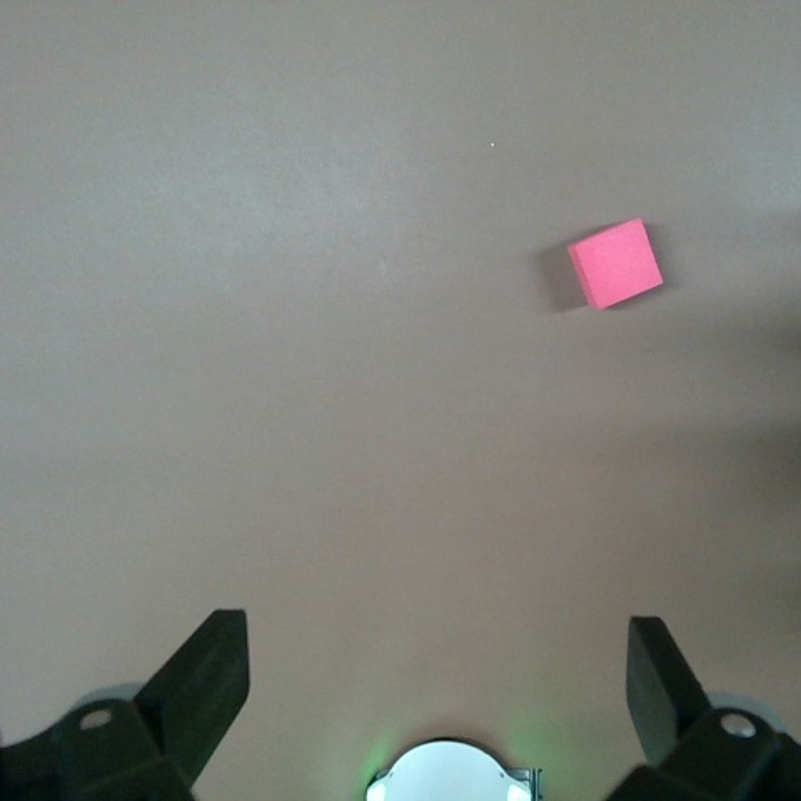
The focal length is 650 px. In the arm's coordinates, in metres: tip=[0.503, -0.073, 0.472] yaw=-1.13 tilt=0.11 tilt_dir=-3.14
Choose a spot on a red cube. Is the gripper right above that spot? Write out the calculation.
Red cube: at (616, 266)
Where the gripper would land: (492, 378)
Gap right in the picture ~ 0.108 m
Gap up in the picture ~ 0.105 m
Picture right, in the arm's axes = (cos(yaw), sin(yaw)) = (cos(-1.13), sin(-1.13)) = (0.427, -0.904)
Picture up, in the arm's axes = (-sin(yaw), cos(yaw)) = (0.904, 0.427)
Move = gap right * picture right + gap up * picture up = 0.108 * (0.427, -0.904) + 0.105 * (0.904, 0.427) = (0.141, -0.053) m
Target = tip + move = (0.503, -0.073) + (0.141, -0.053) = (0.644, -0.126) m
Length of the move = sqrt(0.141**2 + (-0.053)**2) = 0.151 m
Lined up (within 0.02 m)? 0.151 >= 0.02, so no
